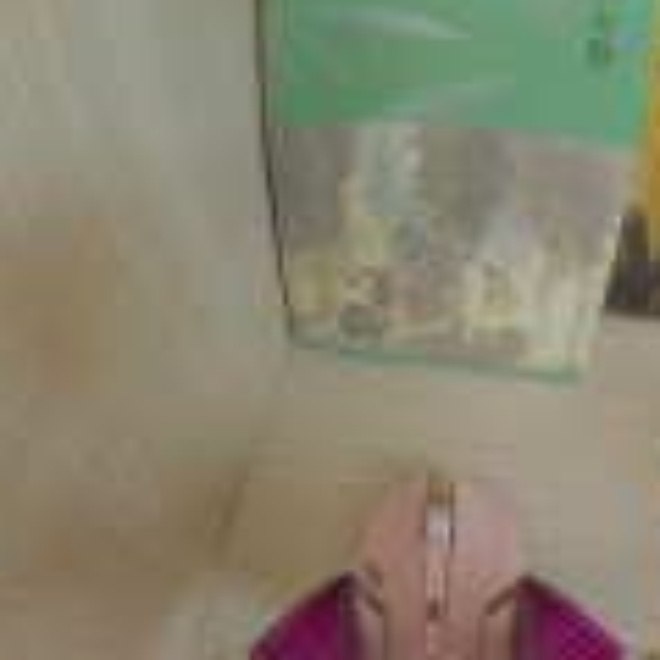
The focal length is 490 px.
**Question:** how far is the surface at <363, 291> from the surface at <246, 407> in real life
**Answer:** approximately 0.083 metres

**Question:** Report the depth value at the surface at <85, 490>.
**Answer:** approximately 0.132 metres

**Question:** Tell me the distance from the camera to the surface at <529, 185>.
**Answer:** approximately 0.190 metres

**Question:** Please tell me whether the surface at <579, 119> or the surface at <363, 291> is farther from the camera.
**Answer:** the surface at <363, 291>

**Question:** How far do you reckon the surface at <246, 562> is from the surface at <263, 463>?
**Answer:** approximately 0.053 metres

